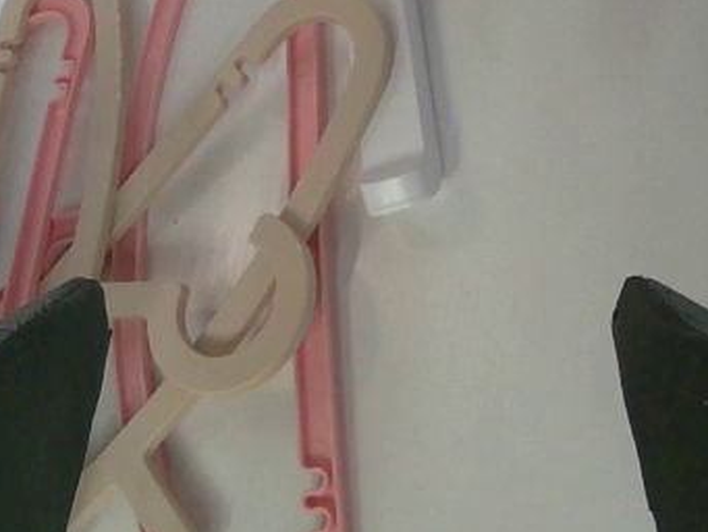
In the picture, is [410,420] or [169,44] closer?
[410,420]

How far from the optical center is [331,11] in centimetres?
40.7

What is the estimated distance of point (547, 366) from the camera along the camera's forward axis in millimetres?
329

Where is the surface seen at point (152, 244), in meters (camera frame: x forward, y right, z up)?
(0.422, -0.094, 0.011)

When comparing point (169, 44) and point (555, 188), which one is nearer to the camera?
point (555, 188)

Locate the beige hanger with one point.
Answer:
(370, 77)

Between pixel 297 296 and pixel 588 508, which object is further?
pixel 297 296

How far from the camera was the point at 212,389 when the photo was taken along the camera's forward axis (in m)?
0.377

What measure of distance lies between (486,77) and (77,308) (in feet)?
0.909

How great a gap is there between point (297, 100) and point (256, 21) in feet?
0.178

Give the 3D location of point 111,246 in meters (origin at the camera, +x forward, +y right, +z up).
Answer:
(0.430, -0.116, 0.010)

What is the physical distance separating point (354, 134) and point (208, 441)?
0.141 meters

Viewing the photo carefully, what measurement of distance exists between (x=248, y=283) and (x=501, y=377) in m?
0.116

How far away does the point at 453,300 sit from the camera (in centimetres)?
35.3

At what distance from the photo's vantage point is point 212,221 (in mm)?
412

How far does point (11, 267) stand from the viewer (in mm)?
448

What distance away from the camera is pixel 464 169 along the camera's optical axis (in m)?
0.368

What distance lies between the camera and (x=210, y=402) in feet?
1.253
